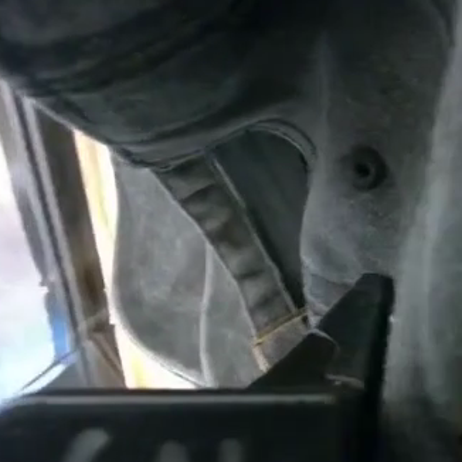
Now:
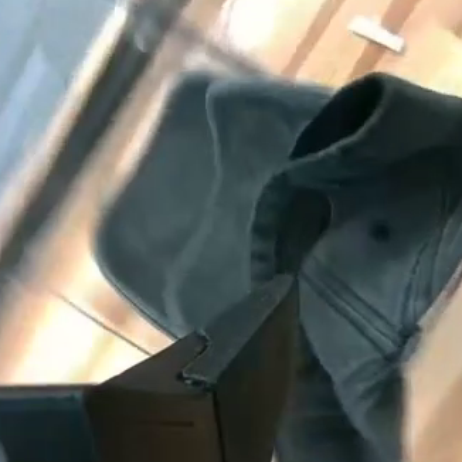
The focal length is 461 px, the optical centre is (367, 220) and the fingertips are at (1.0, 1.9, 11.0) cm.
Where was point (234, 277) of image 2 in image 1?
[240, 315]
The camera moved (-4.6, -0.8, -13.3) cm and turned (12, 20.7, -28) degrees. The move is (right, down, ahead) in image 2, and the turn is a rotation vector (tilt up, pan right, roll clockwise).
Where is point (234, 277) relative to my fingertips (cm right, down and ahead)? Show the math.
Same point in image 1: (240, 315)
Lens distortion: small
With the camera's turn undone = (240, 315) rotated by (-12, -20.7, 28) degrees = (-47, 310)
Shift in x = -47 - 234 = -281 px
Pixels from centre = -47 - 367 = -414 px
Depth = (focal length * move right - pixels from centre * move ahead) / shift = (461 * (-4.6) - (-414) * (-13.3)) / (-281) = (-2120.6 - 5506.2) / (-281) = -7626.8 / (-281) = 27.1 cm
Right of the camera = (x - centre x) * depth / focal length = (234 - 367) * 27.1 / 461 = -7.8 cm
Down from the camera = (y - centre y) * depth / focal length = (277 - 220) * 27.1 / 461 = 3.4 cm
Offset = (right, down, depth) - fingertips = (-7.8, 3.4, 27.1) - (1.0, 1.9, 11.0) = (-8.8, 1.5, 16.1) cm
Between the fingers? no
